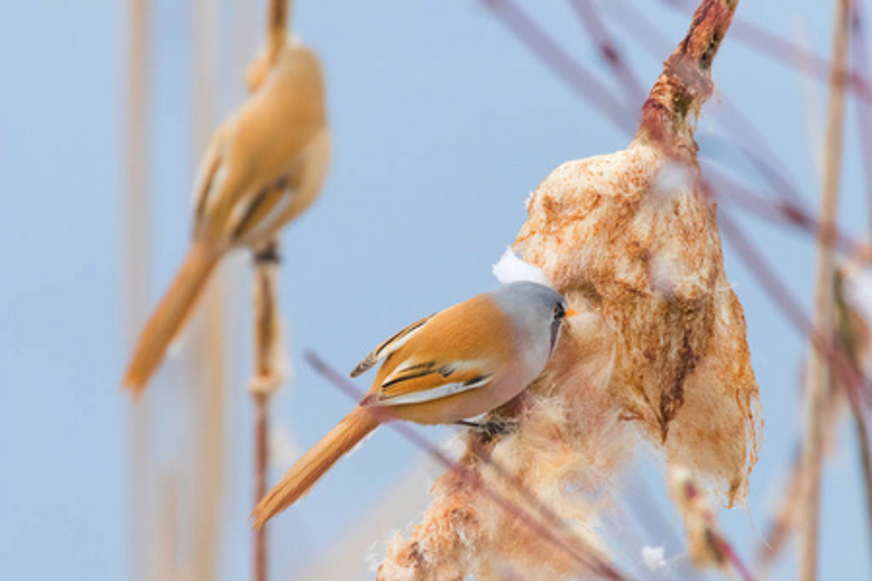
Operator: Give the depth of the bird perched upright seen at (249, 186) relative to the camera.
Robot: 56.7 cm
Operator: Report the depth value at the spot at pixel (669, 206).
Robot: 73.2 cm
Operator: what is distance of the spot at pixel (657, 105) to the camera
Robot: 71.4 cm
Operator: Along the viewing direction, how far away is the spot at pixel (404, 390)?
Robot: 74.9 cm
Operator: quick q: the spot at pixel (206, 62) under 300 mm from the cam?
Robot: nope
